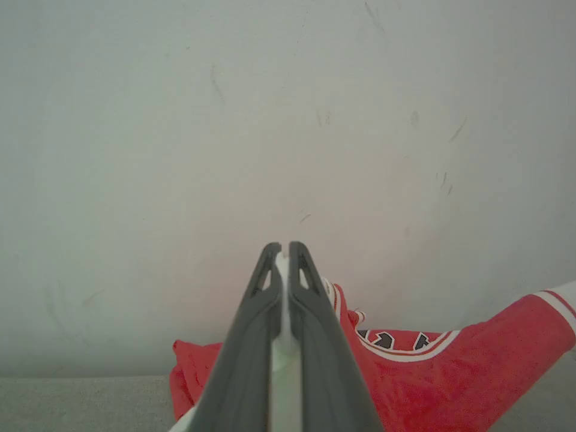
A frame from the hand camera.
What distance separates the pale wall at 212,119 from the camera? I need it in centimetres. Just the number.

25.9

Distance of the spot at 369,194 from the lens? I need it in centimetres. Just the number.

33.5

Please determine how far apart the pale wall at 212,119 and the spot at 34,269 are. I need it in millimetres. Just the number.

219

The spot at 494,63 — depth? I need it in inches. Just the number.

11.9

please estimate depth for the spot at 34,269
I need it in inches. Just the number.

10.7

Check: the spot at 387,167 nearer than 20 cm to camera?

No

